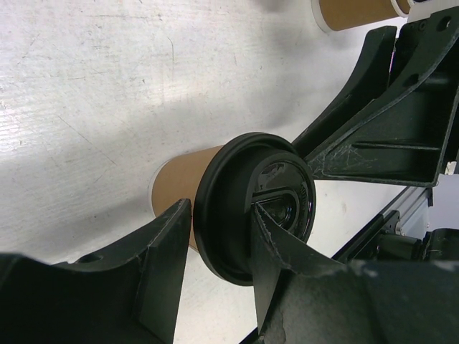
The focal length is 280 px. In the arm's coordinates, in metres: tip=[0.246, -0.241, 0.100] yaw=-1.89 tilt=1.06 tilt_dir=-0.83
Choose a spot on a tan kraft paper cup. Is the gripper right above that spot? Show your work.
Tan kraft paper cup: at (177, 180)
Spot straight below the gripper: (218, 207)
Gap right in the picture ~ 0.000 m
Gap up in the picture ~ 0.013 m
Picture right, in the arm's axes = (cos(yaw), sin(yaw)) = (cos(-1.89), sin(-1.89)) = (-0.314, -0.949)
Picture up, in the arm's axes = (-sin(yaw), cos(yaw)) = (0.949, -0.314)
Move = gap right * picture right + gap up * picture up = 0.000 * (-0.314, -0.949) + 0.013 * (0.949, -0.314) = (0.012, -0.004) m
Target = tip + move = (0.246, -0.241) + (0.012, -0.004) = (0.258, -0.245) m
Distance to move = sqrt(0.012**2 + (-0.004)**2) = 0.013 m
Lined up (within 0.02 m)? 0.013 < 0.02, so yes
